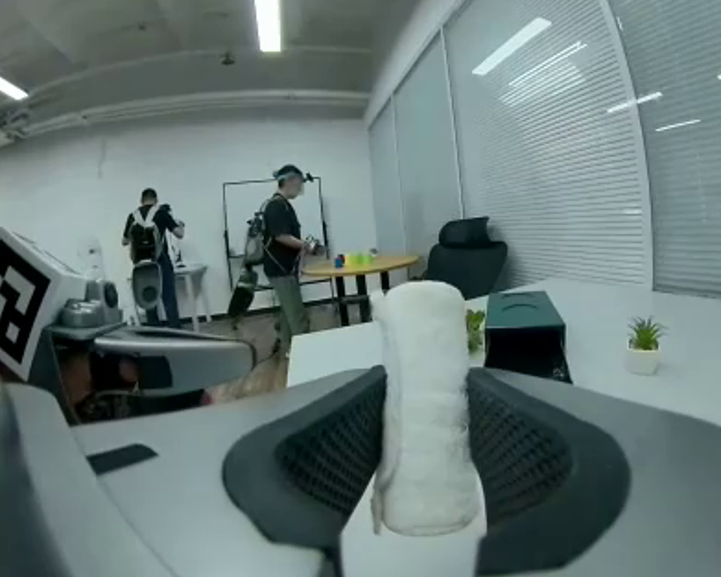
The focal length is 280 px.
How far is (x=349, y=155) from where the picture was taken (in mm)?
3650

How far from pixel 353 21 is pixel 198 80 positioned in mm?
2284

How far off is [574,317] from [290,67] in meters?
4.361

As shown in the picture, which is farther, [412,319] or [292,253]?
[292,253]

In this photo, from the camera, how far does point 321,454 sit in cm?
7.8

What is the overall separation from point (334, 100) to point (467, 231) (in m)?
2.913

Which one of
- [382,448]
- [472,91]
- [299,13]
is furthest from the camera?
[299,13]

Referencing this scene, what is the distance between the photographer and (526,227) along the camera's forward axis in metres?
1.107

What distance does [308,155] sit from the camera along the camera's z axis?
141.10 inches

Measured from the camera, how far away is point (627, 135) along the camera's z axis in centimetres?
53.4

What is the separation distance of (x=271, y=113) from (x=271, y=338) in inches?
114.89

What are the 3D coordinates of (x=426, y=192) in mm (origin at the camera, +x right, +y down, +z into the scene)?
(513, -756, 2075)

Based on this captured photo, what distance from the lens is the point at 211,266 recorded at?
3726 mm

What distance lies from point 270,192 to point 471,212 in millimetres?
2801

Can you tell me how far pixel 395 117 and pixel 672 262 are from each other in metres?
2.642

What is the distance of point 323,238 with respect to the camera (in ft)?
12.287

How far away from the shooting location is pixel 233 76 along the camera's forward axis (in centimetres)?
312.8

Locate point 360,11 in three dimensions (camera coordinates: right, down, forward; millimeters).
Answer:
(-177, -3122, 2293)

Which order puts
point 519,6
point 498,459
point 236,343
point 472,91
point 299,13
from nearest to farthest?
point 498,459 < point 236,343 < point 519,6 < point 472,91 < point 299,13

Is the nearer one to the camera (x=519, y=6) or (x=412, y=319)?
(x=412, y=319)

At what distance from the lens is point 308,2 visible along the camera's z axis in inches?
84.96

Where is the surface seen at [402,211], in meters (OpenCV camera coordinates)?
(0.406, -0.761, 2.665)

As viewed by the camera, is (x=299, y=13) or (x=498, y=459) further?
(x=299, y=13)
